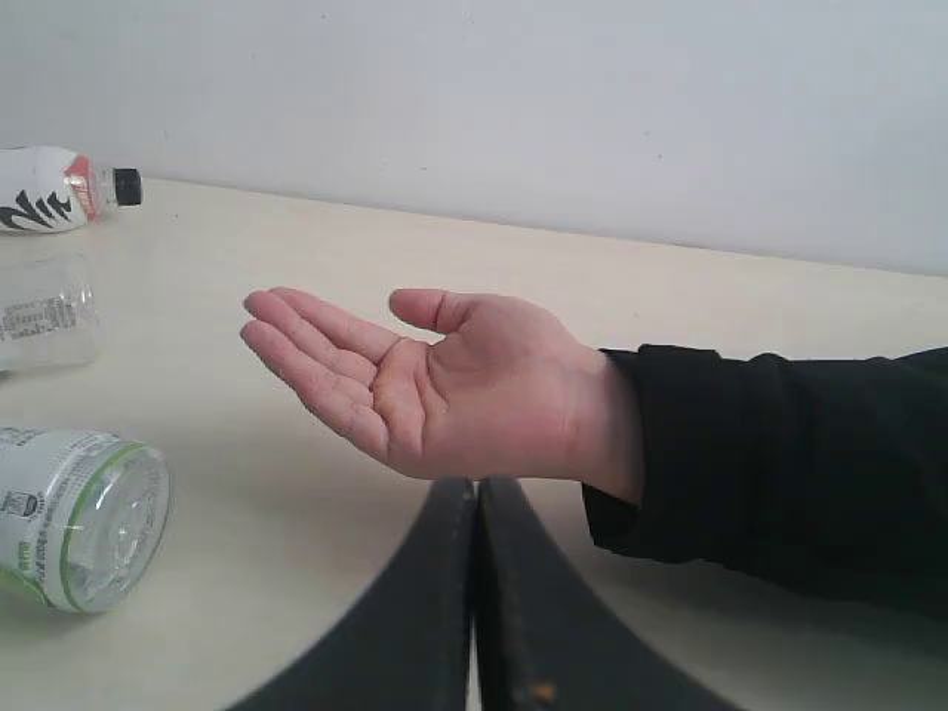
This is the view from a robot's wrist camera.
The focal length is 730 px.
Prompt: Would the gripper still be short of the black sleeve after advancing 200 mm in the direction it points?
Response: no

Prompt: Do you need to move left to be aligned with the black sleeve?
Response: no

